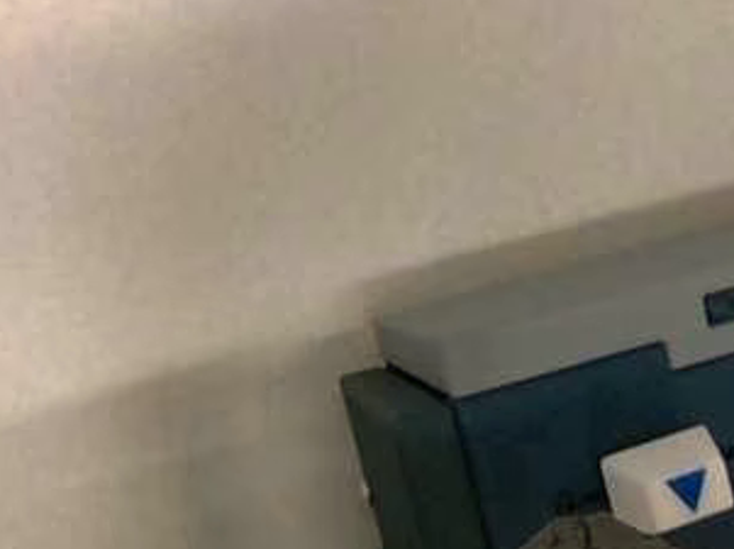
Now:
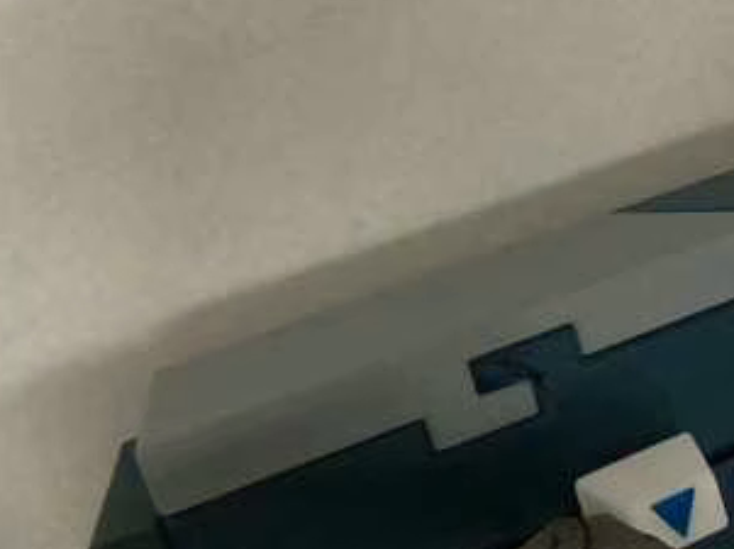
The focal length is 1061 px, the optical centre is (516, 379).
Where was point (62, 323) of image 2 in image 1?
[290, 272]
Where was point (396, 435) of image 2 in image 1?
[641, 352]
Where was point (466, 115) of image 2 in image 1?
[644, 123]
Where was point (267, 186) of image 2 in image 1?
[472, 169]
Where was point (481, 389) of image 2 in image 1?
[711, 321]
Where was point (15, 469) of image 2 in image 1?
[237, 397]
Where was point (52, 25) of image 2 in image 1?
[309, 16]
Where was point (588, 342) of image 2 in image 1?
out of view
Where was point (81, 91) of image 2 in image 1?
[327, 74]
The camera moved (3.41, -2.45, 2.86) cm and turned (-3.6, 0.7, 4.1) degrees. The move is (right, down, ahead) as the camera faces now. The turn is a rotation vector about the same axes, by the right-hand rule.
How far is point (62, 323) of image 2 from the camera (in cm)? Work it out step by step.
Same point in image 1: (290, 272)
Lens distortion: small
Corrected for the turn = (290, 272) rotated by (3.6, -0.7, -4.1) degrees = (265, 221)
Disparity in x = 265 - 62 = 203 px
Pixels from centre = 265 - 516 = -251 px
Depth = (focal length * move right - pixels from centre * move ahead) / disparity = (1061 * 3.41 - (-251) * 2.86) / 203 = (3618.01 - (-717.86)) / 203 = 4335.87 / 203 = 21.4 cm
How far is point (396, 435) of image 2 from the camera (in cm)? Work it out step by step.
Same point in image 1: (641, 352)
Lens distortion: small
Corrected for the turn = (641, 352) rotated by (3.6, -0.7, -4.1) degrees = (624, 277)
Disparity in x = 624 - 396 = 228 px
Pixels from centre = 624 - 516 = 108 px
Depth = (focal length * move right - pixels from centre * move ahead) / disparity = (1061 * 3.41 - 108 * 2.86) / 228 = (3618.01 - 308.88) / 228 = 3309.13 / 228 = 14.5 cm
